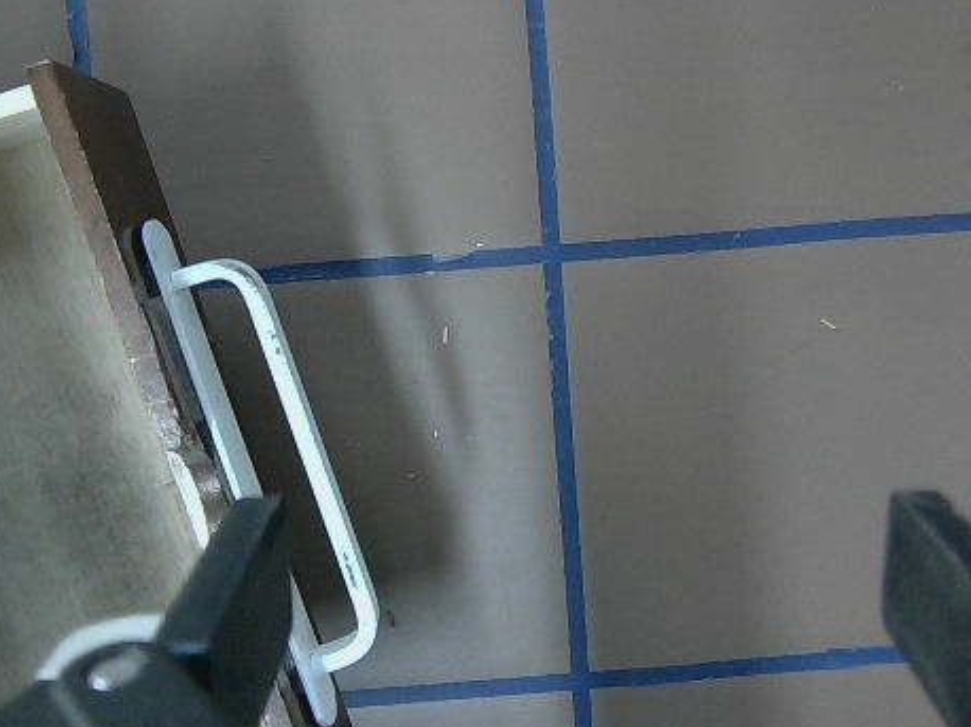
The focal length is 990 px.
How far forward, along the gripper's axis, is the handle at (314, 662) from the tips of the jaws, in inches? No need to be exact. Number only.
8
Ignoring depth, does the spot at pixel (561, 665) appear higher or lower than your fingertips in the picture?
lower
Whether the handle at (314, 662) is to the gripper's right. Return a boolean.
false
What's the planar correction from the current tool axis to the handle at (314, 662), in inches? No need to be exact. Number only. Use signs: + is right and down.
-4, 6
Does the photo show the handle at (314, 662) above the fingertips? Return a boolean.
false
